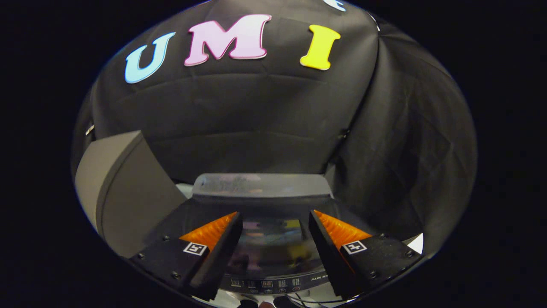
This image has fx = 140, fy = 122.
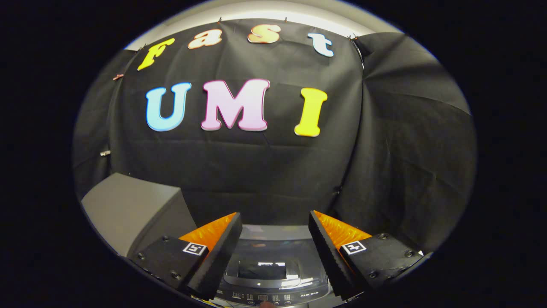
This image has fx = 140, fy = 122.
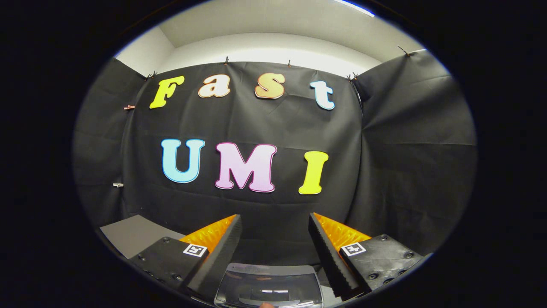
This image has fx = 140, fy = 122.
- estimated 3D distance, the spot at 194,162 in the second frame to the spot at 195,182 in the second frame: 11.6 centimetres.
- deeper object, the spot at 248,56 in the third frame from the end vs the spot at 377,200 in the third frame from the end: The spot at 377,200 in the third frame from the end.
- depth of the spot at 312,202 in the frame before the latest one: 73.9 centimetres.
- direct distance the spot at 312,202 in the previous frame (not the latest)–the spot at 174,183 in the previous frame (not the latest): 75.2 centimetres.
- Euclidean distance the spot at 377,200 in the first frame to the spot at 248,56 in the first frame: 97.9 centimetres.
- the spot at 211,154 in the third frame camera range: 59.5 centimetres.
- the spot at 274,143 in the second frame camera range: 57.6 centimetres.
